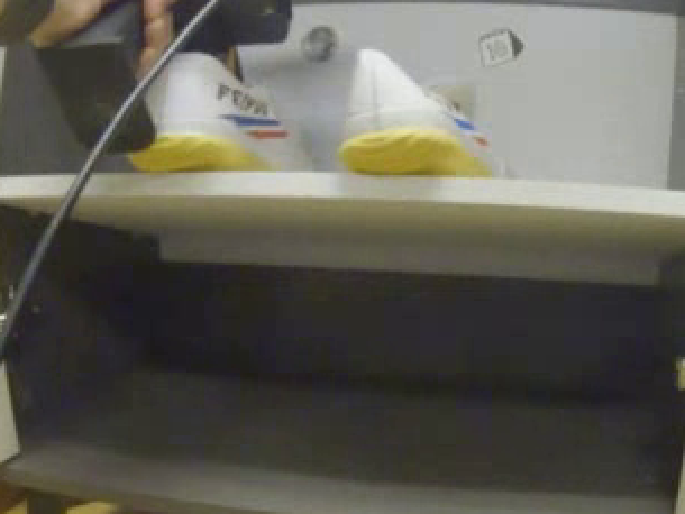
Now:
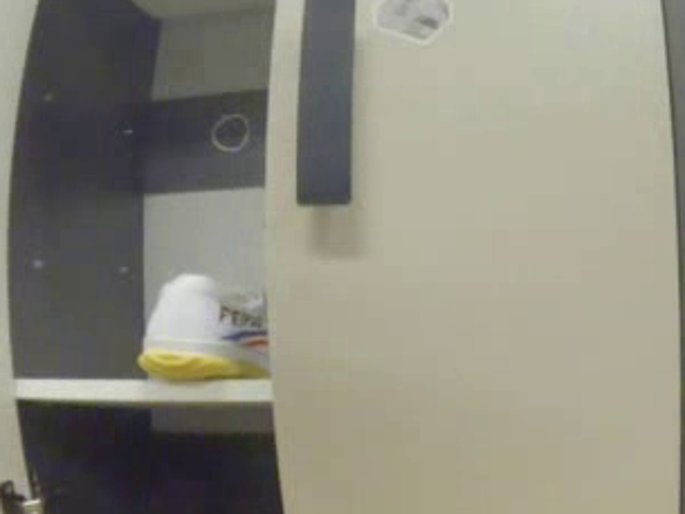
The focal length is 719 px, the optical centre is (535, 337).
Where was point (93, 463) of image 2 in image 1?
[82, 288]
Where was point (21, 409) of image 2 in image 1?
out of view
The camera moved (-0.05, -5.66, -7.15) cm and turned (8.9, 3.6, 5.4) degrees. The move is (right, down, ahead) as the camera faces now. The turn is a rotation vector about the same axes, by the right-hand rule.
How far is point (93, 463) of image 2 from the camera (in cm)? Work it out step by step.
In image 1: (82, 288)
Lens distortion: too large to triangulate
Depth ~ 54.4 cm
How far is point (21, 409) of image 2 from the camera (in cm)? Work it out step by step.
In image 1: out of view, so can't triangulate
Depth ~ 43.7 cm
